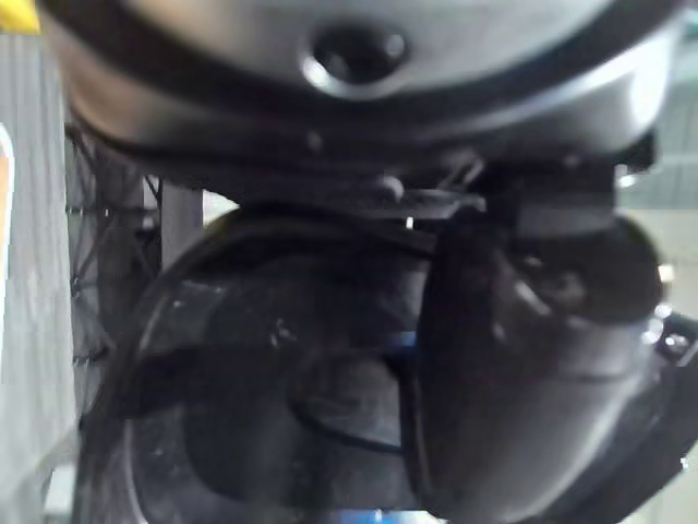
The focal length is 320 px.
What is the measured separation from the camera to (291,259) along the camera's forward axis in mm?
83

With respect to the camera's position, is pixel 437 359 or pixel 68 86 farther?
pixel 437 359

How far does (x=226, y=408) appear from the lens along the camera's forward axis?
8.5cm

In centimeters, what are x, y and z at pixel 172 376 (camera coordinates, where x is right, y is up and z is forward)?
(-4.9, -2.4, 8.4)

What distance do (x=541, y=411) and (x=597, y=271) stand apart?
0.029 meters

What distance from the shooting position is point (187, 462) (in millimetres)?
85

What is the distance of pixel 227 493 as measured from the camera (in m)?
0.089

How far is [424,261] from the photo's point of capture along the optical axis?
0.083m

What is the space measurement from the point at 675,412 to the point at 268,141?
0.487 ft

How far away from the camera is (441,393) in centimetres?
7.7

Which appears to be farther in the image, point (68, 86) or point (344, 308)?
point (344, 308)

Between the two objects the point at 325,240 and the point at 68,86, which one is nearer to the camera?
the point at 68,86

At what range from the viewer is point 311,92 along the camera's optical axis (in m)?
0.047

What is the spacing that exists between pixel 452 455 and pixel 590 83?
0.254 ft

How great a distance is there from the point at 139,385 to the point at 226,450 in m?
0.028

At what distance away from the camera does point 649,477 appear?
4.77 inches

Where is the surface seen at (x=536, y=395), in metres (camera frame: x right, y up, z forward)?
(0.032, -0.021, 0.061)

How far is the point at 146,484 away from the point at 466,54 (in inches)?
4.53

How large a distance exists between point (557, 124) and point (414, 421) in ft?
0.235

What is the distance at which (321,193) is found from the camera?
0.062 metres

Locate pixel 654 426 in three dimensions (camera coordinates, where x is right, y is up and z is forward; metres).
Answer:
(0.101, -0.049, 0.112)
